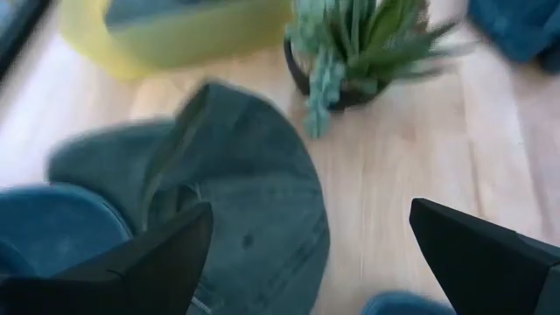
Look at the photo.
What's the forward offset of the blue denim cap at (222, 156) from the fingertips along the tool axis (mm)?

106

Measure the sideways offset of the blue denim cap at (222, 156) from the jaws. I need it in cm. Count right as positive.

-5.6

